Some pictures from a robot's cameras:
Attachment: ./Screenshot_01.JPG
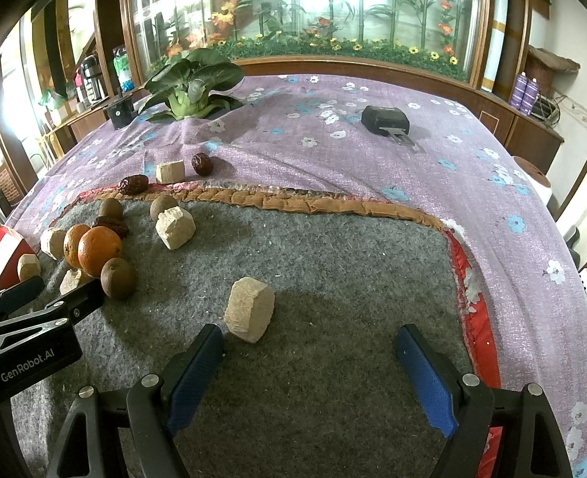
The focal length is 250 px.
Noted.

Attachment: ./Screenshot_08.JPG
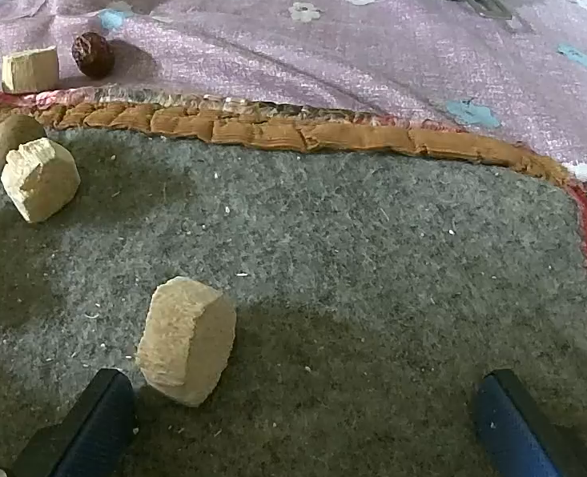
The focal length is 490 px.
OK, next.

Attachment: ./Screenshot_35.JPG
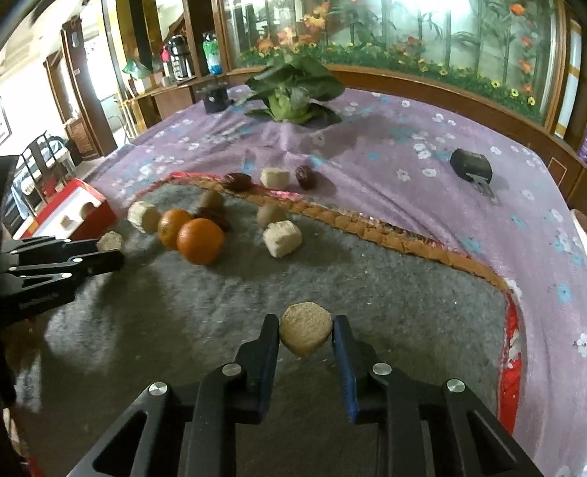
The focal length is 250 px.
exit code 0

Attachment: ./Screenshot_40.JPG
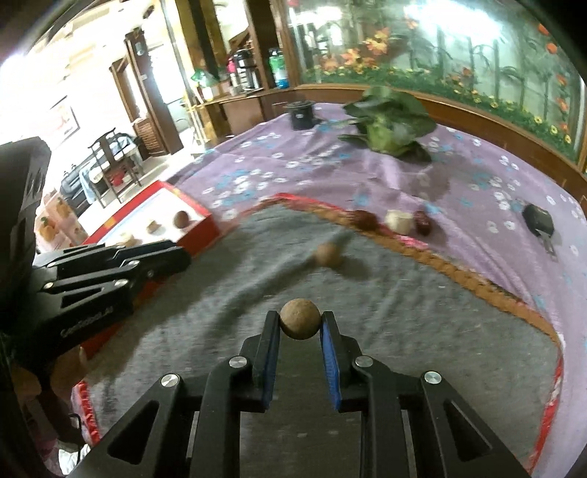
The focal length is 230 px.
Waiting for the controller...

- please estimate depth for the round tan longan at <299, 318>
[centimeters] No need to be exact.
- 11 cm.
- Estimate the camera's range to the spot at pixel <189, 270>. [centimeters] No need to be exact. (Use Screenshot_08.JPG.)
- 14 cm.
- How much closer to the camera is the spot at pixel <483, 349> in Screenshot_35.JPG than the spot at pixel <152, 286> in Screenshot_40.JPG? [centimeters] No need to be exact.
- 10 cm.
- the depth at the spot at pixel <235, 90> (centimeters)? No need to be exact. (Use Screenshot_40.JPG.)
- 130 cm.
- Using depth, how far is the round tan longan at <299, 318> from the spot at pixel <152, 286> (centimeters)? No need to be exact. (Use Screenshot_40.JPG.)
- 18 cm.
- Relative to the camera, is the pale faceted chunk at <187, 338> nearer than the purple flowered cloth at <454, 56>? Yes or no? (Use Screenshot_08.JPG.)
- Yes.
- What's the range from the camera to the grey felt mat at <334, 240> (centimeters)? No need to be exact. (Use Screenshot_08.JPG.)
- 14 cm.
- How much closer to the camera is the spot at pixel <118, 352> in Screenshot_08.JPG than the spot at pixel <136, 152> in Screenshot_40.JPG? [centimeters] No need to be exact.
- 228 cm.
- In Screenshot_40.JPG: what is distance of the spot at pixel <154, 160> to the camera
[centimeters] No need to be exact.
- 311 cm.
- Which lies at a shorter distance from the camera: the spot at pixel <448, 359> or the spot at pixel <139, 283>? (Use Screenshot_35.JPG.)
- The spot at pixel <448, 359>.
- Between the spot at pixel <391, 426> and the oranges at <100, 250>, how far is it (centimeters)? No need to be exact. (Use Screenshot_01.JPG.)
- 19 cm.
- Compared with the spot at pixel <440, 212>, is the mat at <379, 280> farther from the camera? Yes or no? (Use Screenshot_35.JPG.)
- No.
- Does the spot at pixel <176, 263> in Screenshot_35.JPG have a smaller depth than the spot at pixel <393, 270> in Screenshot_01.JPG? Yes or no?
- No.
